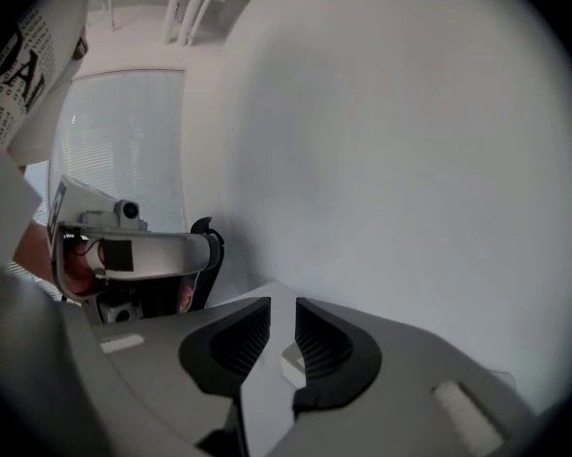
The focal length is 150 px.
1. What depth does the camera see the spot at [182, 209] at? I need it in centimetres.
Roughly 97.9 cm.
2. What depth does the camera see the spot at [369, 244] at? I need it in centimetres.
Roughly 32.8 cm.
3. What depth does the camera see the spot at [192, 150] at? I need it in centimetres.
Roughly 95.8 cm.
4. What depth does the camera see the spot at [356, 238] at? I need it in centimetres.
Roughly 35.3 cm.
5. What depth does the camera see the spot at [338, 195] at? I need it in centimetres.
Roughly 36.9 cm.
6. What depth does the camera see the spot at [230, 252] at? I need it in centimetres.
Roughly 114.3 cm.
